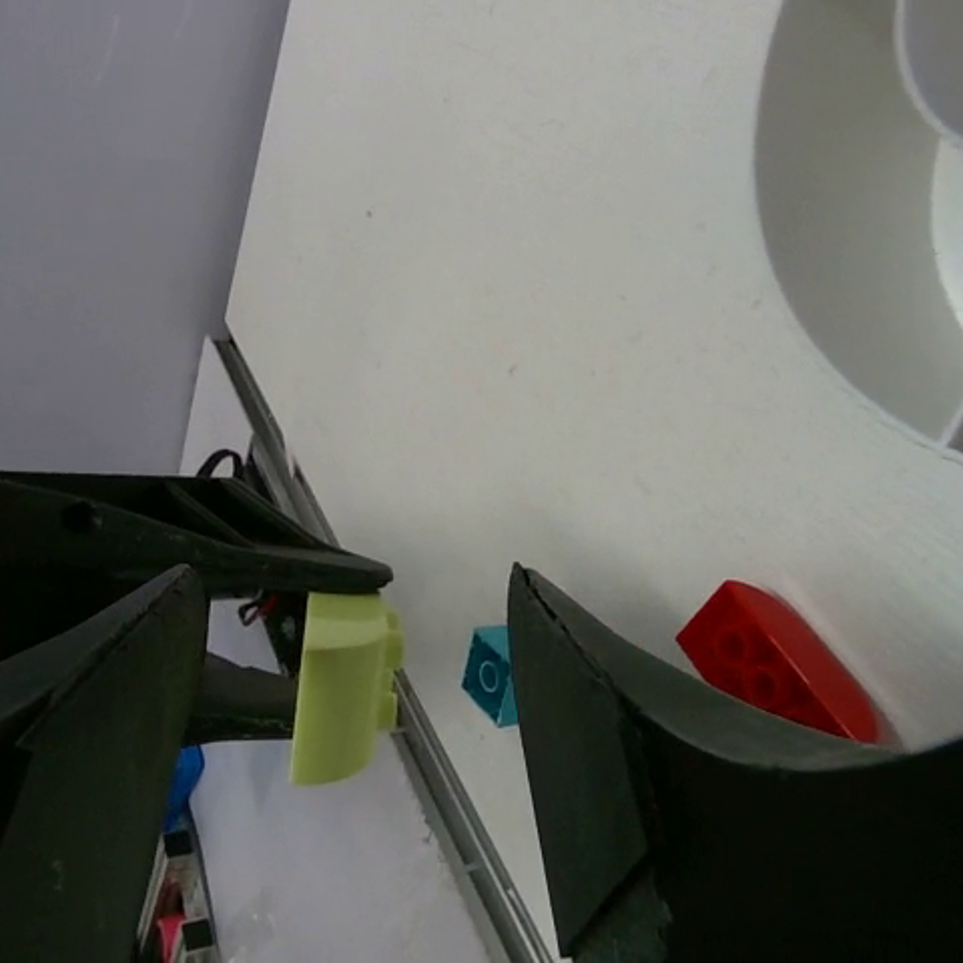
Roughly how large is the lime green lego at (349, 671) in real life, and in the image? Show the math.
True size ≈ 4.5 cm
Endpoints: (339, 779), (357, 596)
Size in pixels = √((357 − 339)² + (779 − 596)²) = 184 px
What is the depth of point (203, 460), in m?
0.86
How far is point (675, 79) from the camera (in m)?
0.30
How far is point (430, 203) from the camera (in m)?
0.46
